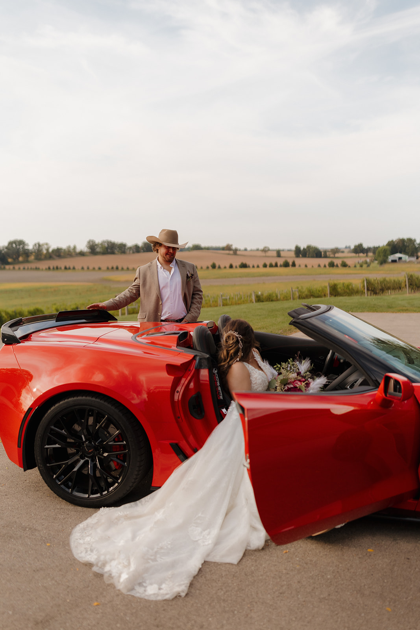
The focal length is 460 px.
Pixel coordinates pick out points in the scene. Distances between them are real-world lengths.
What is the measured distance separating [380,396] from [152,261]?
3.23m

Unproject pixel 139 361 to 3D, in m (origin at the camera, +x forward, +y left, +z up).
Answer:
(2.96, 0.46, -0.30)

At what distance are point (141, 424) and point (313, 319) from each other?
4.21ft

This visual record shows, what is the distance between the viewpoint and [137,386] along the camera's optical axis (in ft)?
9.53

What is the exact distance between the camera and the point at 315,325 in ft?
9.20

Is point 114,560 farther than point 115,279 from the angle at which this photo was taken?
No

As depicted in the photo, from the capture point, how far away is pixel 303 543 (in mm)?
2627

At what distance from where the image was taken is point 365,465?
229 centimetres

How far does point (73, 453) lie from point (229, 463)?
113cm

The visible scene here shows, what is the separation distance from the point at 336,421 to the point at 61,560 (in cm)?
169

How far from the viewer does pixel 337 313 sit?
318 centimetres

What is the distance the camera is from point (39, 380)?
10.2ft

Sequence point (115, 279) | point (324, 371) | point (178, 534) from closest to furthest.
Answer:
point (178, 534) < point (324, 371) < point (115, 279)

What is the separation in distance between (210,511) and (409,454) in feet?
3.89

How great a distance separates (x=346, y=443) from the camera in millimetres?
2248

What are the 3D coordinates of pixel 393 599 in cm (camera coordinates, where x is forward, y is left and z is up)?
(213, -86, -133)

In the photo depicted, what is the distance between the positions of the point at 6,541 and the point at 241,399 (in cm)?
176

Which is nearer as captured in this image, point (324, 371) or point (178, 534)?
point (178, 534)

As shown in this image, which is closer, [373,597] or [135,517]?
[373,597]

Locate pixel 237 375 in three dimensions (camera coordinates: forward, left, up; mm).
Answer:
(3008, -185, -402)

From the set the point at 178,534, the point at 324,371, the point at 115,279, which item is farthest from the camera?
the point at 115,279

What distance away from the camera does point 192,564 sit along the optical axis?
241 cm

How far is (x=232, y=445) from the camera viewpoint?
2.84 metres
